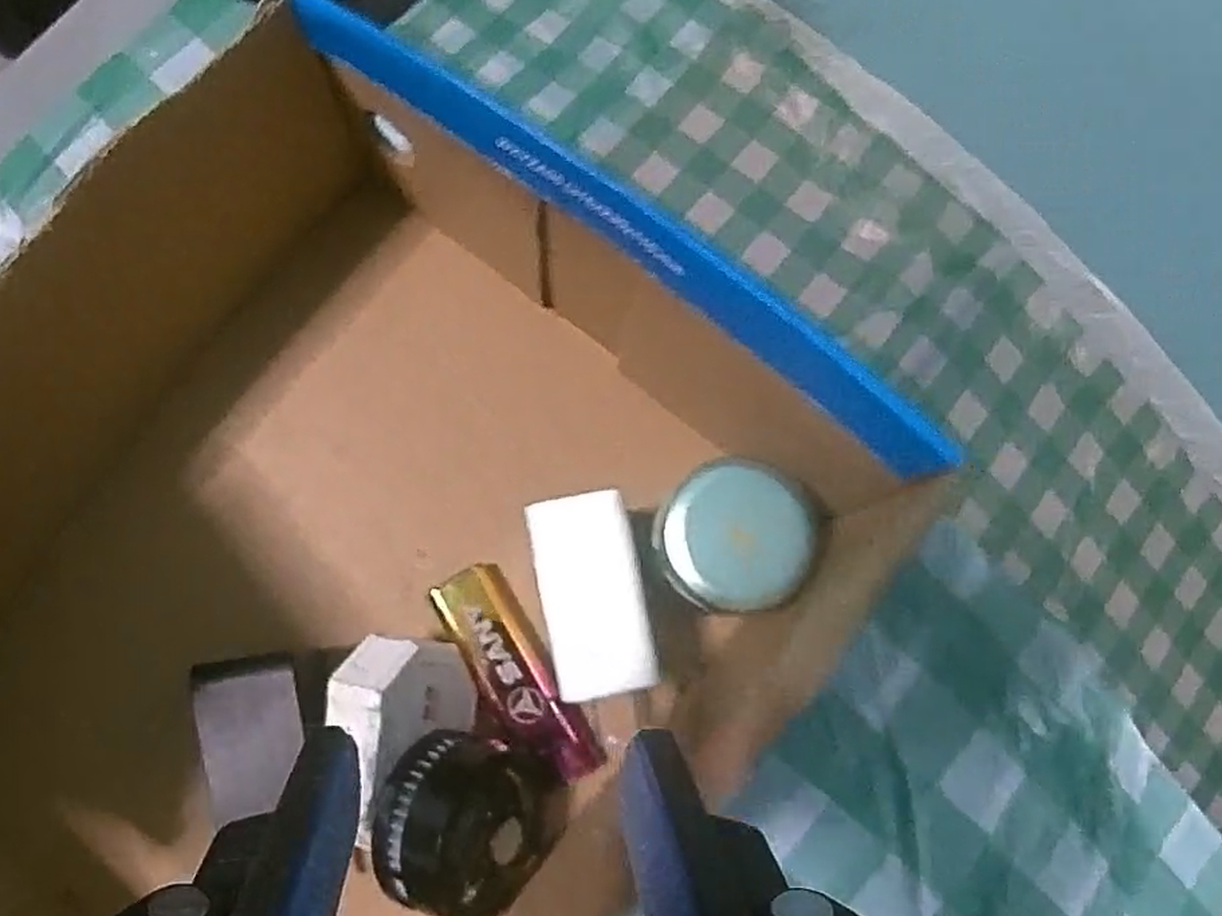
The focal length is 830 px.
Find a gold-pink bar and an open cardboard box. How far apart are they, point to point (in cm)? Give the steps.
Gold-pink bar: pixel (517, 671), depth ≈ 27.4 cm
Open cardboard box: pixel (95, 537), depth ≈ 29.8 cm
Gap in the image plane ≈ 16.9 cm
Depth gap = 29.8 - 27.4 = 2.4 cm
Total distance = √(gap in the image plane² + depth gap²) = √(16.9² + 2.4²) = 17.1 cm
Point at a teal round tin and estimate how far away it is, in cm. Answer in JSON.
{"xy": [738, 537], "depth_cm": 22.0}
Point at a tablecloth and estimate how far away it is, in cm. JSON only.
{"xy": [993, 751], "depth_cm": 26.9}
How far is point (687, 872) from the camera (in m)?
0.086
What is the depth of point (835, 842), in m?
0.270
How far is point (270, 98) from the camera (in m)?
0.227
